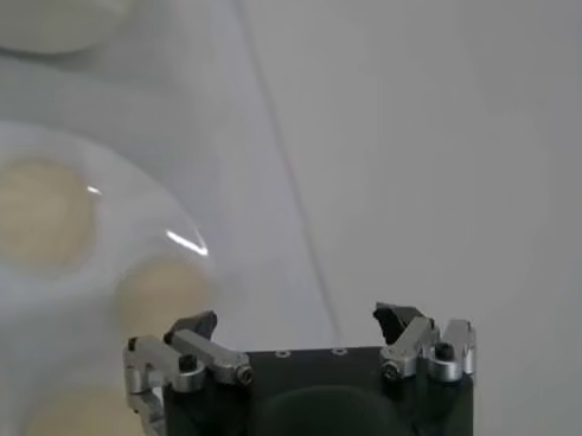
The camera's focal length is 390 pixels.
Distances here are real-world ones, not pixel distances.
The Euclidean distance from the spot at <443, 151> to the spot at <396, 130> measures 67 millimetres.
Looking through the camera, the spot at <215, 42> is about 582 millimetres away.
The distance between the camera and the spot at <311, 46> comes out to 576 millimetres.
The spot at <258, 180> lies at roughly 558 millimetres from the camera.
Measured point to point, the spot at <258, 180> and the spot at <215, 42> are 221 millimetres apart.
